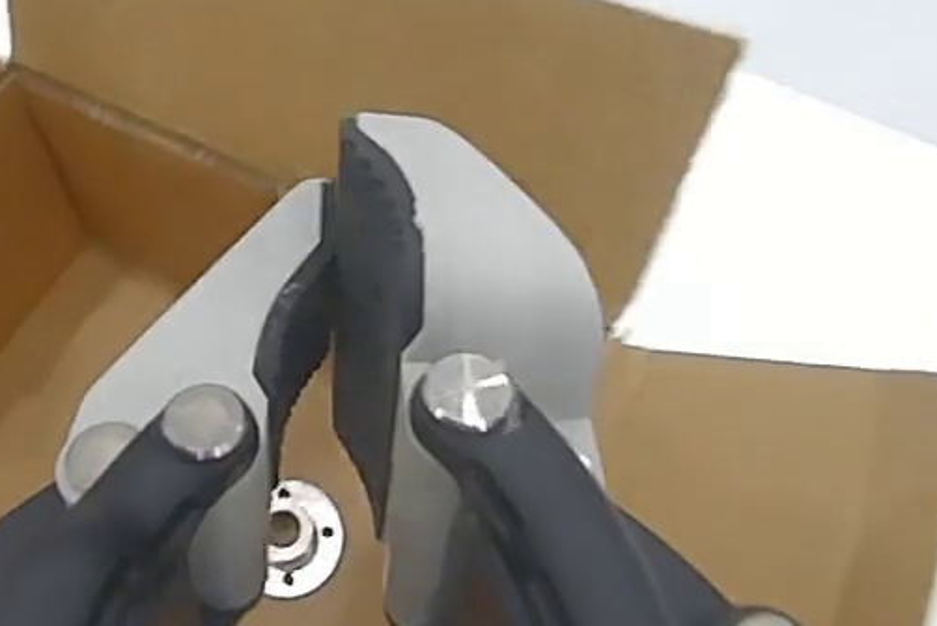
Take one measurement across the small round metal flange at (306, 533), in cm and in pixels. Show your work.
Actual size ≈ 5.5 cm
Opposite edges: (302, 598), (310, 484)
Apparent size = √((310 - 302)² + (598 - 484)²) = 114 px
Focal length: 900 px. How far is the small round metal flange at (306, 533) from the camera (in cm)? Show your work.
Depth = focal length × actual size / apparent size = 900 × 5.5 / 114 = 43.4 cm
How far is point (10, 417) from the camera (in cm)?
49.7
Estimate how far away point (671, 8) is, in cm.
148.2
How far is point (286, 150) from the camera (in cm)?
38.3
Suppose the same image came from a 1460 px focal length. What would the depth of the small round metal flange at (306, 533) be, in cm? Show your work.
Depth = focal length × actual size / apparent size = 1460 × 5.5 / 114 = 70.4 cm
